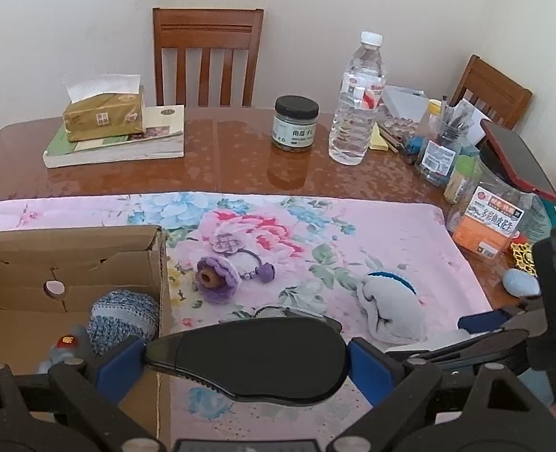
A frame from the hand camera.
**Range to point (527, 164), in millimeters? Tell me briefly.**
From the viewpoint of this photo, point (527, 164) is 379 mm away.

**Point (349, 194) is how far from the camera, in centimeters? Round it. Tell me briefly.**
From the lens, point (349, 194) is about 53 cm away.

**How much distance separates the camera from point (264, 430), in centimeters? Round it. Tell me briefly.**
Point (264, 430) sits 26 cm from the camera.

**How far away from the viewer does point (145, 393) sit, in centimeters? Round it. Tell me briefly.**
Along the camera's viewing axis, point (145, 393) is 26 cm out.

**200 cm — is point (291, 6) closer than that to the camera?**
yes

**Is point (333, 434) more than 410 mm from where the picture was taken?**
no

